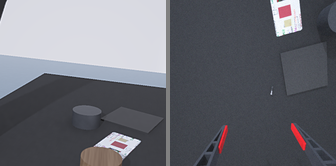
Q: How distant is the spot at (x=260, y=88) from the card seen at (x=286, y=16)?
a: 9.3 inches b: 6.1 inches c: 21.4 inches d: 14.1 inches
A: b
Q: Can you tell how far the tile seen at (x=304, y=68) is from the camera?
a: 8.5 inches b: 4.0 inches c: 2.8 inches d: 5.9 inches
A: a
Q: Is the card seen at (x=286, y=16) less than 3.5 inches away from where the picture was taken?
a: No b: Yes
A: a
